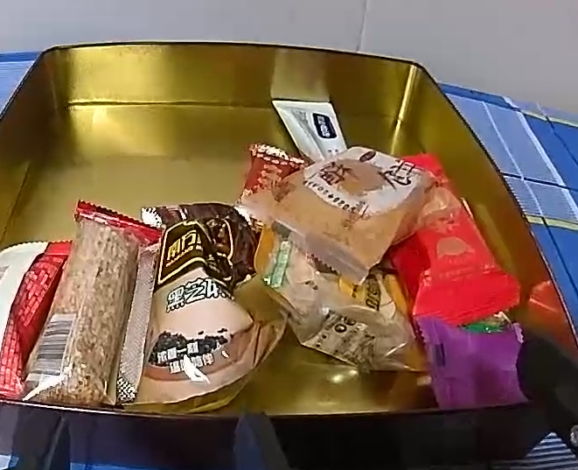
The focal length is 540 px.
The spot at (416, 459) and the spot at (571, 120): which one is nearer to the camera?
The spot at (416, 459)

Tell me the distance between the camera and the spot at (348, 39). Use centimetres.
Approximately 49.4 centimeters

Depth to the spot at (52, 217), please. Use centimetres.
Approximately 28.5 centimeters

